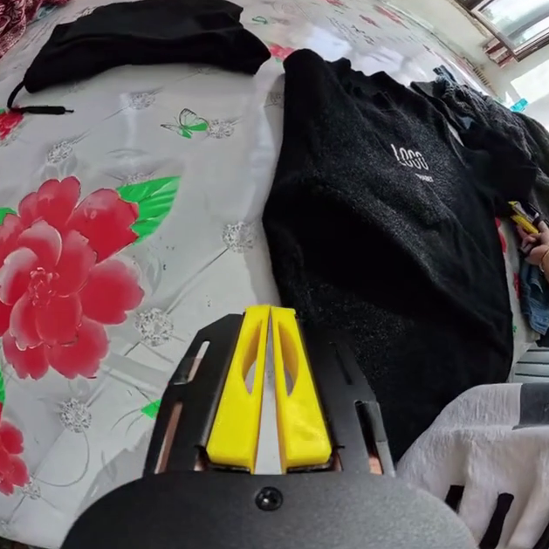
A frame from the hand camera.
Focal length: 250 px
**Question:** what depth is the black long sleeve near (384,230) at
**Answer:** roughly 26.9 cm

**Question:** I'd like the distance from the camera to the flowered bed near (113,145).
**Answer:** roughly 23.1 cm

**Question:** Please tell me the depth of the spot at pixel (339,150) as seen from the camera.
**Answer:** roughly 27.4 cm

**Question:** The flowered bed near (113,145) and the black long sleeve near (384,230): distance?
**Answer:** roughly 33.0 cm

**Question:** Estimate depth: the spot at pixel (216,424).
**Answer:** roughly 6.3 cm

